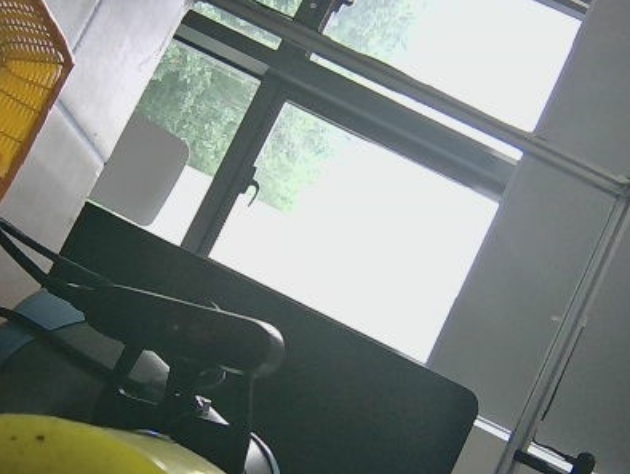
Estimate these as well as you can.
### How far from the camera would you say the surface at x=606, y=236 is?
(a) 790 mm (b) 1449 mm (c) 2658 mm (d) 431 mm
(b) 1449 mm

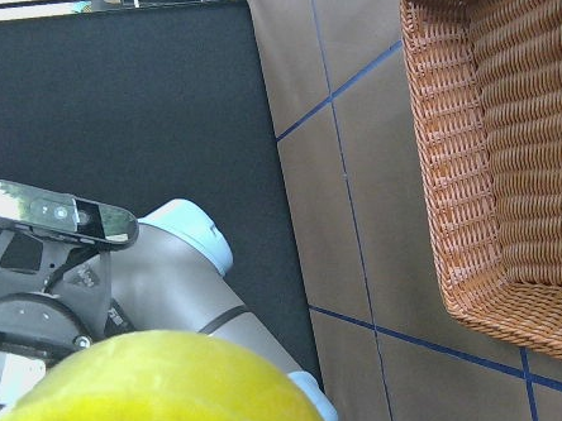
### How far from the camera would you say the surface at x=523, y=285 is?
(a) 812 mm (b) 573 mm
(b) 573 mm

